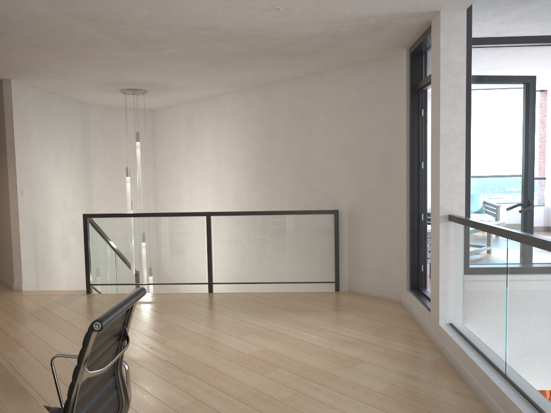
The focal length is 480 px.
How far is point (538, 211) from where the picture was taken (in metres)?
3.96

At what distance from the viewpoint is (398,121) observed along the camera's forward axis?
517 centimetres

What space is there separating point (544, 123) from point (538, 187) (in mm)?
525

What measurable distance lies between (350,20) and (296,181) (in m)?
2.74

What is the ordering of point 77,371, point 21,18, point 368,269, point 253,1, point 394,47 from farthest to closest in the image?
1. point 368,269
2. point 394,47
3. point 21,18
4. point 253,1
5. point 77,371

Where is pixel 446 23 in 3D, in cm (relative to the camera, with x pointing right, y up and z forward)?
(133, 143, 372)

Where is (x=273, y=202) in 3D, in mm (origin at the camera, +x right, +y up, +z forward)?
(-34, 57, 6738)

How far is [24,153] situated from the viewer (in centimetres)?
627

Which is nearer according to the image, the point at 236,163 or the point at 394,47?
the point at 394,47

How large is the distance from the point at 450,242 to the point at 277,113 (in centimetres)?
342

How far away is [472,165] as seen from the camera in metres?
3.96

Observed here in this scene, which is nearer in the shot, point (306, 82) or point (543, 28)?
point (543, 28)

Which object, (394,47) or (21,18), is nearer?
(21,18)

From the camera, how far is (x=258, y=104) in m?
6.85

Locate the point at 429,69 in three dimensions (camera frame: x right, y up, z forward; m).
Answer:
(1.48, 1.33, 4.60)

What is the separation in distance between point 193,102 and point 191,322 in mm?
4471

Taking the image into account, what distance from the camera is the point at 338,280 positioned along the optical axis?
582 centimetres

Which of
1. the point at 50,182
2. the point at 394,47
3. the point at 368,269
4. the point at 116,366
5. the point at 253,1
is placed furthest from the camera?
the point at 50,182

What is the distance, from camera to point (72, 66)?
5.36 meters

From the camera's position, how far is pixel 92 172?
834 centimetres

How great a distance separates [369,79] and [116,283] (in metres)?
3.92

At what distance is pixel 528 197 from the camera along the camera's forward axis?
3.95 m

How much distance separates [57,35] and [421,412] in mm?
4120
